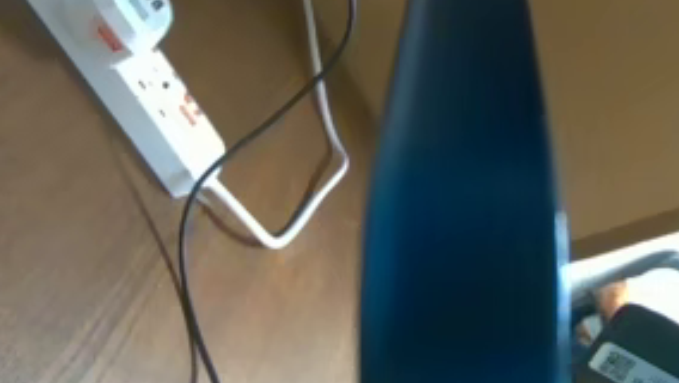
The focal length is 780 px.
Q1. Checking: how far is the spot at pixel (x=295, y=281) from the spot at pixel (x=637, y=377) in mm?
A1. About 508 mm

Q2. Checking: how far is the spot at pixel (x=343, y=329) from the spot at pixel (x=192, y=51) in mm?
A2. About 272 mm

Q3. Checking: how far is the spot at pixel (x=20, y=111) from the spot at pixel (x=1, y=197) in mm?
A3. About 59 mm

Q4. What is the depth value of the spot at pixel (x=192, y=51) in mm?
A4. About 660 mm

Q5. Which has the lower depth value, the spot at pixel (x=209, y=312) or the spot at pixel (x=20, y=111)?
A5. The spot at pixel (x=20, y=111)

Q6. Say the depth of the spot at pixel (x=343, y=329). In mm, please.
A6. About 710 mm

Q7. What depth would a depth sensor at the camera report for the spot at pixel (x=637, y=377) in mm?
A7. About 176 mm

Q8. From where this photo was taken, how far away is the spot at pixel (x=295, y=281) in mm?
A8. About 672 mm

